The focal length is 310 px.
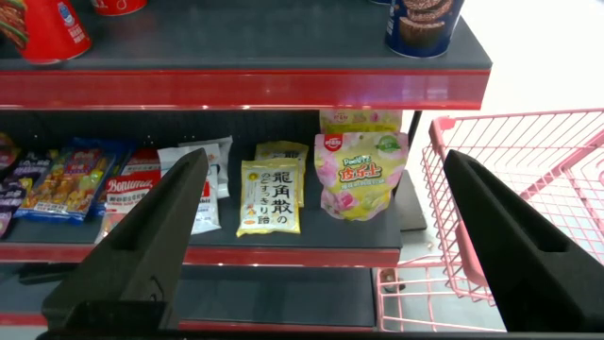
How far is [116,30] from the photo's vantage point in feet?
1.187

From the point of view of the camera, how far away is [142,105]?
320 millimetres

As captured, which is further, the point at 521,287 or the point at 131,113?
the point at 131,113

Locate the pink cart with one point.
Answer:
[528, 118]

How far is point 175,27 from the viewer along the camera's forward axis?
364mm

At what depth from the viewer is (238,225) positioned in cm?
67.1

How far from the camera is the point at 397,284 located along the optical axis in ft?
3.549

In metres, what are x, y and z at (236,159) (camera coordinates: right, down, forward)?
(-0.162, -0.031, 0.789)

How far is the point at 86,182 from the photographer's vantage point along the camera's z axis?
71.7 centimetres

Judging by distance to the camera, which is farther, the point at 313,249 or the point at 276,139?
the point at 276,139

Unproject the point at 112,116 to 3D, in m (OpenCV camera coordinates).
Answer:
(-0.479, -0.140, 0.788)

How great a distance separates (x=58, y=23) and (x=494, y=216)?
0.387m

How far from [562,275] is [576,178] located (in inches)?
32.15

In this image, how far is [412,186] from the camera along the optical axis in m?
1.371

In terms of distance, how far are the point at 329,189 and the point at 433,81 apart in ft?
1.158

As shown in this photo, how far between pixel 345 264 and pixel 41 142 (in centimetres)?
85.9

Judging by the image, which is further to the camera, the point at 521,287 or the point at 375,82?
the point at 375,82

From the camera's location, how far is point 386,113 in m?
0.614
